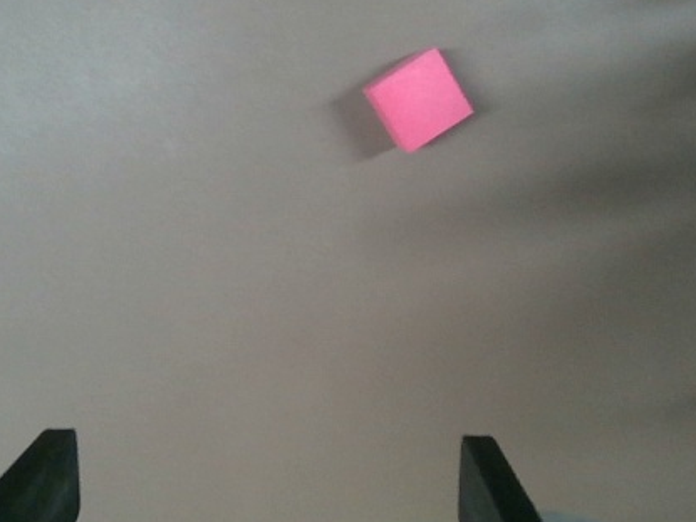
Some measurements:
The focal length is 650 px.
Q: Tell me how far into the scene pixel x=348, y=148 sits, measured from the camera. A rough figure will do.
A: ~57 cm.
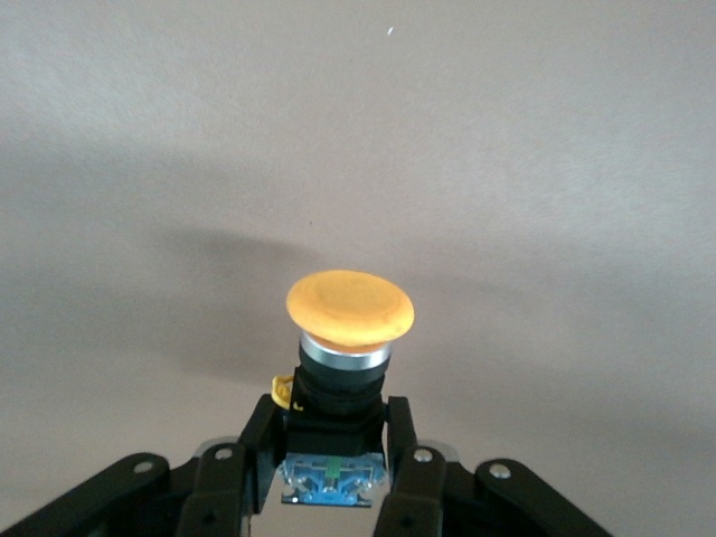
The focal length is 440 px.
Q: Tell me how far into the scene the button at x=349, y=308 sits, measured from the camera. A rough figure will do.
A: ~13 cm.
